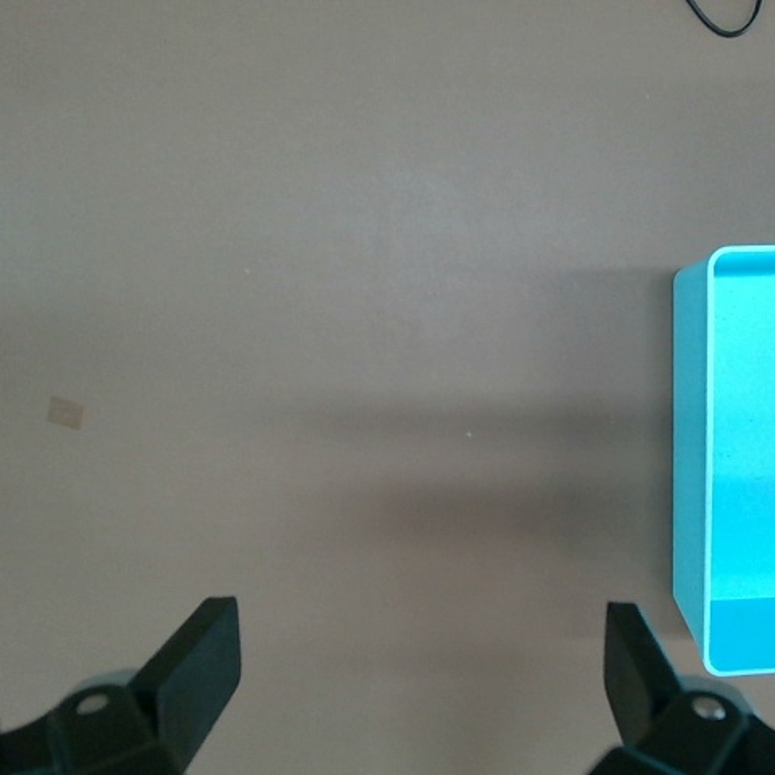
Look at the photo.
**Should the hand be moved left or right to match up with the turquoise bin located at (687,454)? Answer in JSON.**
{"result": "right"}

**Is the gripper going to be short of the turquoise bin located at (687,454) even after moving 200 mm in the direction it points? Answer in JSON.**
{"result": true}

